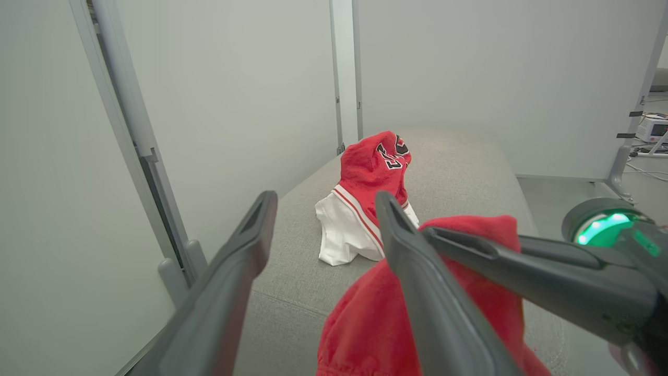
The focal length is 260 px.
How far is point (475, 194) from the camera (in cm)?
51.3
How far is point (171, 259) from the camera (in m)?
0.628
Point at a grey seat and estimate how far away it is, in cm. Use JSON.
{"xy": [460, 180], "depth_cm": 57.4}
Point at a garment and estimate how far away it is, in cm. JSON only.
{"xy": [377, 158], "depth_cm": 40.9}
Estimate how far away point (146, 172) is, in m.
0.567
